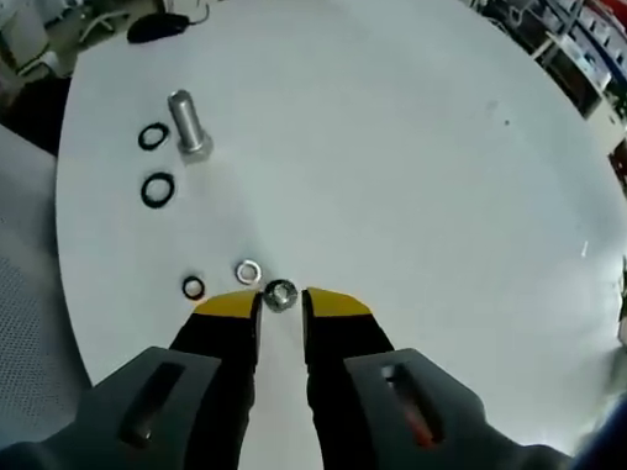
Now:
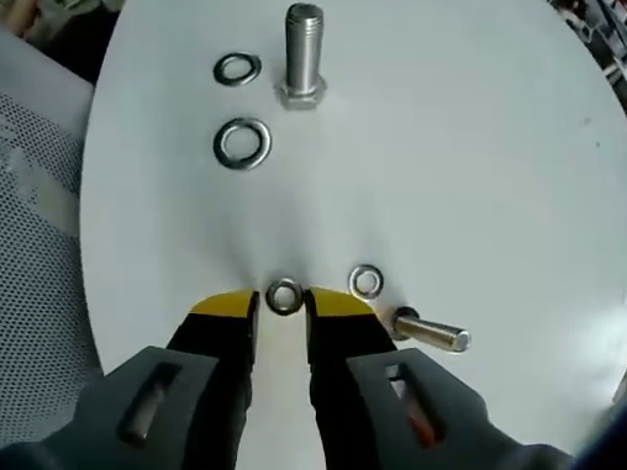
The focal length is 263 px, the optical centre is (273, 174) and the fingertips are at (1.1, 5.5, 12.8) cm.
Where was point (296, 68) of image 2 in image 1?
[185, 134]
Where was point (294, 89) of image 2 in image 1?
[188, 148]
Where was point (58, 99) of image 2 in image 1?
[27, 166]
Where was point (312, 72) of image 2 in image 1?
[198, 134]
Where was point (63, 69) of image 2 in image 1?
[31, 144]
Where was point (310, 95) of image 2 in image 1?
[200, 150]
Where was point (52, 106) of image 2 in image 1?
[22, 171]
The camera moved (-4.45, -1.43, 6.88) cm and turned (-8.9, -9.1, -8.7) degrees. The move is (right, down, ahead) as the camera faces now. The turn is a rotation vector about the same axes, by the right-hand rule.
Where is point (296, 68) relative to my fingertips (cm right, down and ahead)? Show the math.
Match in image 1: (185, 134)
Lens distortion: too large to triangulate
Estimated depth ≈ 13.8 cm
Right of the camera ≈ 1.3 cm
Down from the camera ≈ -5.9 cm
From the fingertips = (right, down, depth) − fingertips = (1.3, -5.9, 13.8) − (1.1, 5.5, 12.8) = (0.2, -11.4, 1.0) cm
Is that point where the fingertips would close? no
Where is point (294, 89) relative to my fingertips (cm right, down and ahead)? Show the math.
Match in image 1: (188, 148)
Lens distortion: too large to triangulate
Estimated depth ≈ 15.4 cm
Right of the camera ≈ 1.3 cm
Down from the camera ≈ -5.2 cm
From the fingertips = (right, down, depth) − fingertips = (1.3, -5.2, 15.4) − (1.1, 5.5, 12.8) = (0.2, -10.7, 2.6) cm
Is that point where the fingertips would close? no
